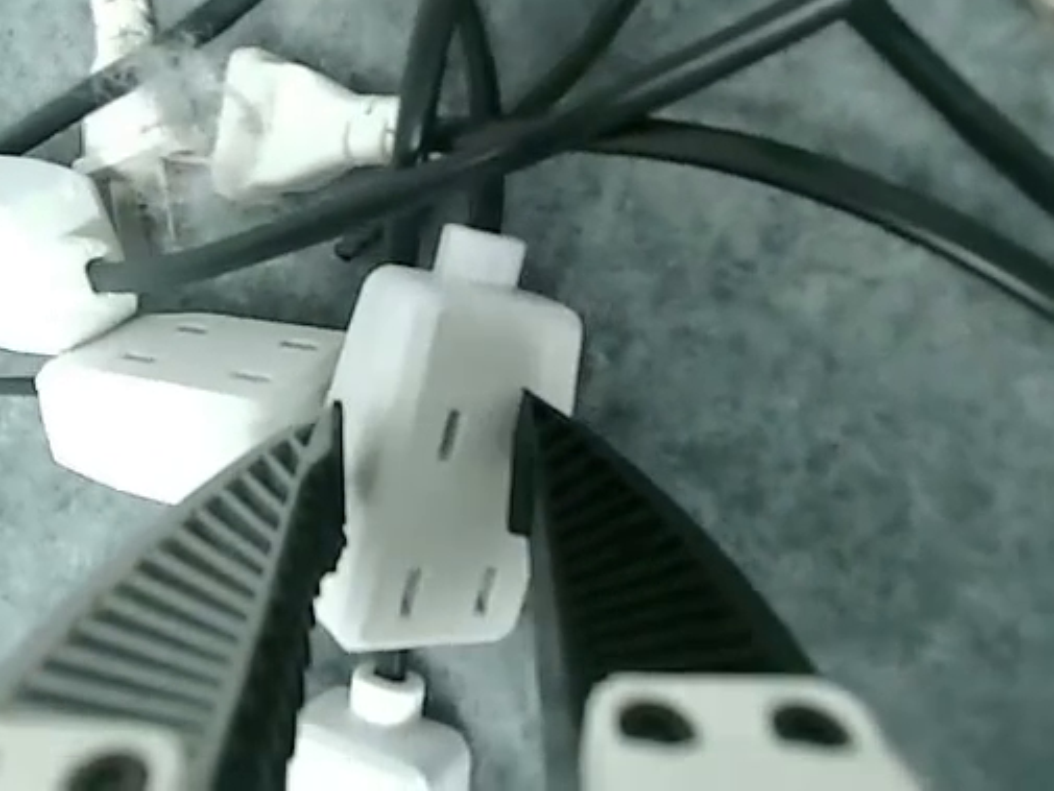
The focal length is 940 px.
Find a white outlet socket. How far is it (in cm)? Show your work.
Location: (433, 458)
Edges: (389, 649), (492, 236)
Size in the image = sqrt((492 - 389)^2 + (649 - 236)^2) = 426 px
Actual size ≈ 5.5 cm
Distance = focal length * actual size / size in the image = 940 * 5.5 / 426 = 12.1 cm
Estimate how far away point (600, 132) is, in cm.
11.2
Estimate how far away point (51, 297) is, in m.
0.152
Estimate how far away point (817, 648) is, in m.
0.124
